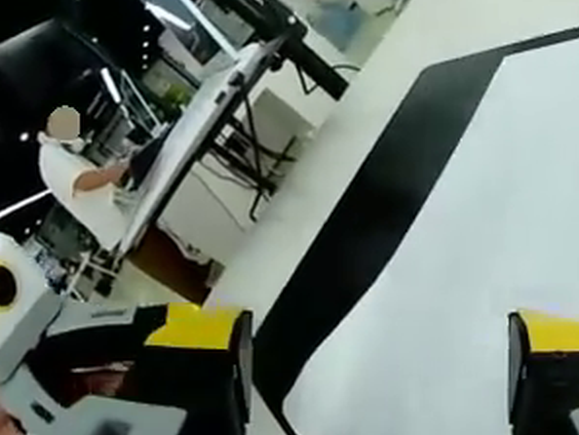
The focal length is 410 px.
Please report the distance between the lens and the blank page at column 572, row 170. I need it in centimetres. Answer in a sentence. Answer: From the lens, the blank page at column 572, row 170 is about 16.0 cm away.
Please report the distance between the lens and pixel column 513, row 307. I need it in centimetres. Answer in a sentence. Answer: From the lens, pixel column 513, row 307 is about 15.3 cm away.
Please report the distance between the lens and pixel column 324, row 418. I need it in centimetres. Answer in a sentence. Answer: From the lens, pixel column 324, row 418 is about 21.1 cm away.
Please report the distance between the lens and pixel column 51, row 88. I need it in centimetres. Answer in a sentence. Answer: From the lens, pixel column 51, row 88 is about 144.5 cm away.
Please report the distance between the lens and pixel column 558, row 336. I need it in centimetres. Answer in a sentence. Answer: From the lens, pixel column 558, row 336 is about 8.0 cm away.
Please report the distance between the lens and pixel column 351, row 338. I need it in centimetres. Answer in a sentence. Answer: From the lens, pixel column 351, row 338 is about 23.4 cm away.
